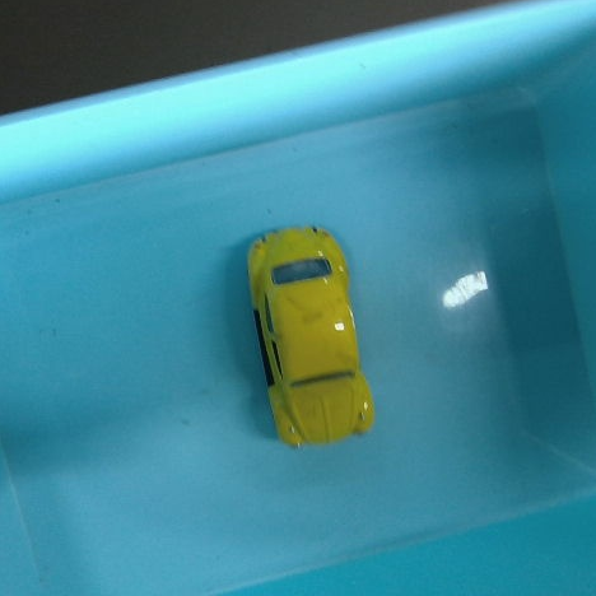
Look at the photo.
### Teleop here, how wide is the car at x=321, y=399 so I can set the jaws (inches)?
1.9

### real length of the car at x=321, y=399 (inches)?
4.0

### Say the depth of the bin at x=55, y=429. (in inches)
11.4

